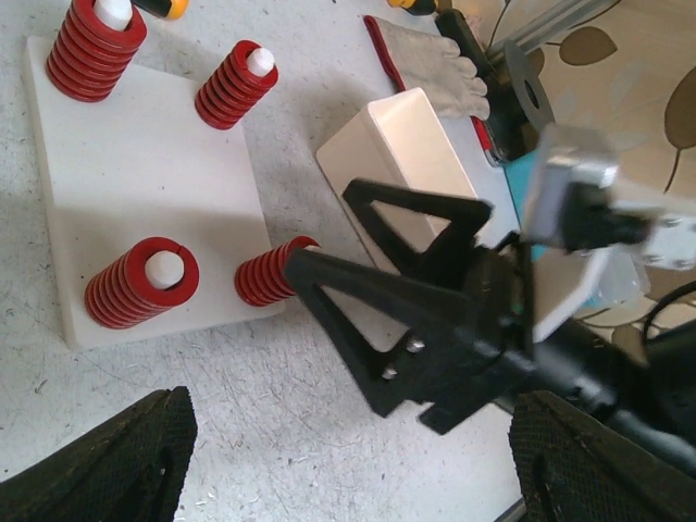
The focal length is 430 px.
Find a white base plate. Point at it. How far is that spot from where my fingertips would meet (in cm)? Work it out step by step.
Where the fingertips would meet: at (357, 415), depth ~ 9.5 cm
White base plate: at (134, 168), depth ~ 22.8 cm
Forward = object depth - fingertip depth = 22.8 - 9.5 = 13.3 cm
Right of the fingertips ~ -12.0 cm
Down from the fingertips ~ -8.7 cm
Total distance = sqrt(forward**2 + right**2 + down**2) = sqrt(13.3**2 + (-12.0)**2 + (-8.7)**2) = 19.9 cm
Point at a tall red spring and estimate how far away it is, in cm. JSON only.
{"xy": [90, 54], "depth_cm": 18.5}
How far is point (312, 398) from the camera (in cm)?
28.8
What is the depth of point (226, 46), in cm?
32.5
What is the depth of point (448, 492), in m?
0.36
